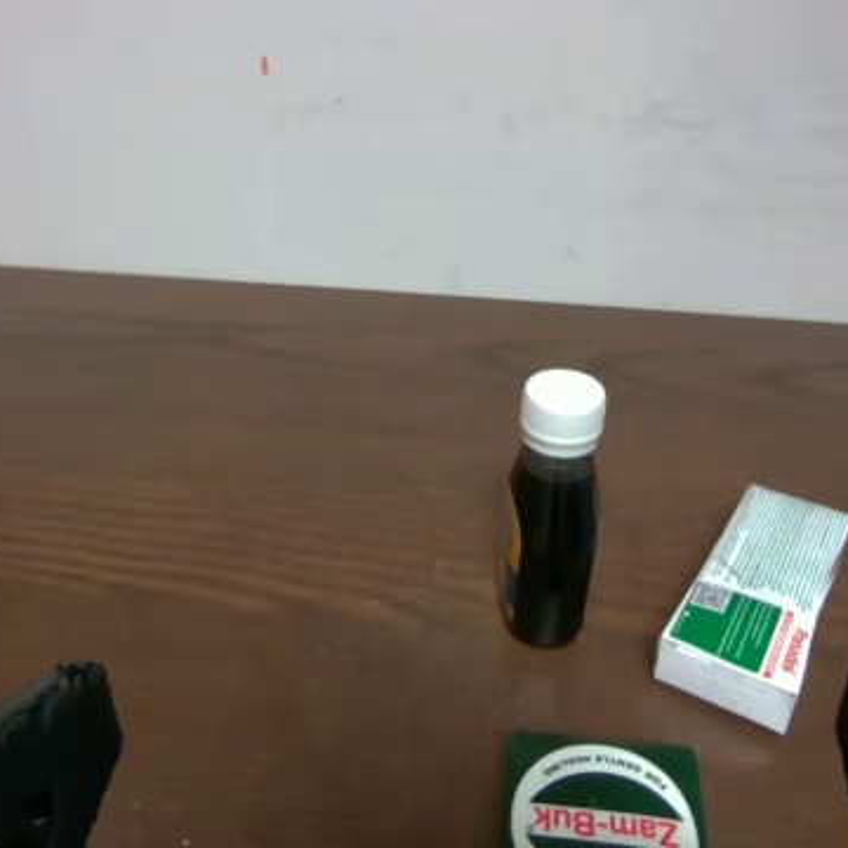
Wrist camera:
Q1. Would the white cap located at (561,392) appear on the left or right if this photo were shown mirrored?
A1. left

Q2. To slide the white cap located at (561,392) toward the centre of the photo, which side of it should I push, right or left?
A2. right

